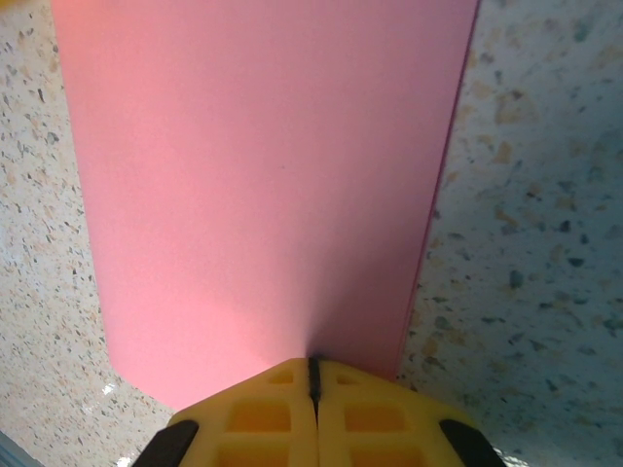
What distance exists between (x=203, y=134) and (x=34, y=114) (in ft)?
0.221

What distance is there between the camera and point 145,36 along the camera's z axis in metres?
0.082

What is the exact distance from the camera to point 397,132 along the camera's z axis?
0.063 metres

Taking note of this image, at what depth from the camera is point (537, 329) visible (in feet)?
0.209

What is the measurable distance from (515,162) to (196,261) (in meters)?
0.076

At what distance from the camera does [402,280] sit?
0.073m

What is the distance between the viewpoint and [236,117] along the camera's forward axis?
0.078 meters

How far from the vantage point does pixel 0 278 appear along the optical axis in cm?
17.1

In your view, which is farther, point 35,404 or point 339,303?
point 35,404

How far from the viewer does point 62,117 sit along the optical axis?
4.19 inches

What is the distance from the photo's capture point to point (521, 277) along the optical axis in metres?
0.062

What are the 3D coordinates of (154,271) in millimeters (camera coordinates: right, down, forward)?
(-46, 10, 110)

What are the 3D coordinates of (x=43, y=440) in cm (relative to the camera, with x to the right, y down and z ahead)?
(-16.5, 12.4, 23.0)

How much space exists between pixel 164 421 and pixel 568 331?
5.42 inches

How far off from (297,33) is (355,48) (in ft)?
0.037

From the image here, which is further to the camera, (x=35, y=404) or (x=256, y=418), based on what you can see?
(x=35, y=404)

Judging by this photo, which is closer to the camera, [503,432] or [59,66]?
[503,432]

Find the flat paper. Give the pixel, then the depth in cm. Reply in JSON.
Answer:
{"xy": [263, 176], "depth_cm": 7.9}
